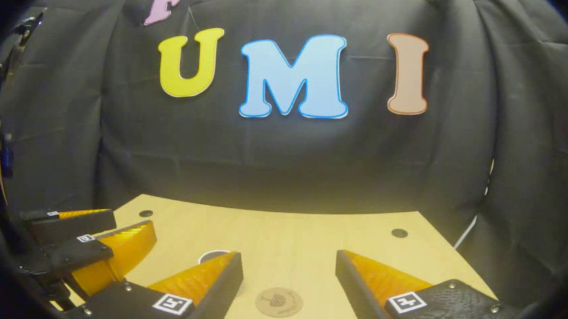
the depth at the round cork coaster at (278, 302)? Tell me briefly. 334 millimeters from the camera.
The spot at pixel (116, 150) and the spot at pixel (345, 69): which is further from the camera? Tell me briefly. My answer is the spot at pixel (116, 150).
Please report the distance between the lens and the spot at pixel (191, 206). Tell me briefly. Depth: 715 millimeters.
